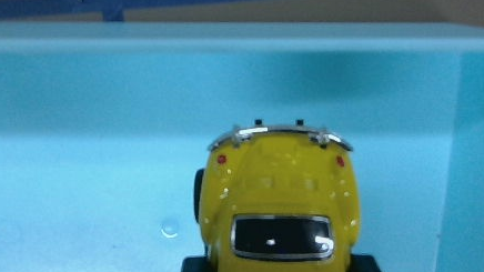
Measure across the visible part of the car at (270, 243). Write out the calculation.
Real size ≈ 4.2 cm
Opposite edges: (204, 243), (354, 243)
Size in the image = 354 - 204 = 150 px
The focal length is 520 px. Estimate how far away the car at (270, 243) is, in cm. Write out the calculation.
Depth = focal length * real size / size in the image = 520 * 4.2 / 150 = 14.6 cm
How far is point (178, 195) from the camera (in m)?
0.275
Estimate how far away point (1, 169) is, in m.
0.266
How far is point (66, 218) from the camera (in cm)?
27.7
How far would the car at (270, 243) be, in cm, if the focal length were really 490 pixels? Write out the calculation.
Depth = focal length * real size / size in the image = 490 * 4.2 / 150 = 13.7 cm
